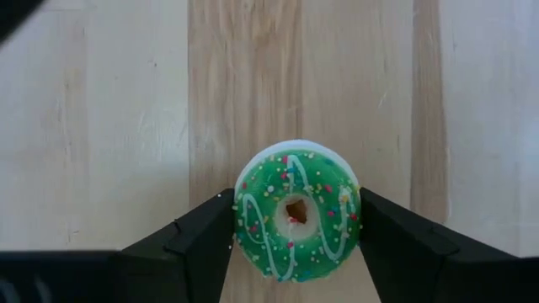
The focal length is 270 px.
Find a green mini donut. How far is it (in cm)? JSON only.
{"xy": [296, 206], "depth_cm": 9.5}
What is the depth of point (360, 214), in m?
0.092
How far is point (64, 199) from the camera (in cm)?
11.2
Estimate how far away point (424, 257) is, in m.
0.062
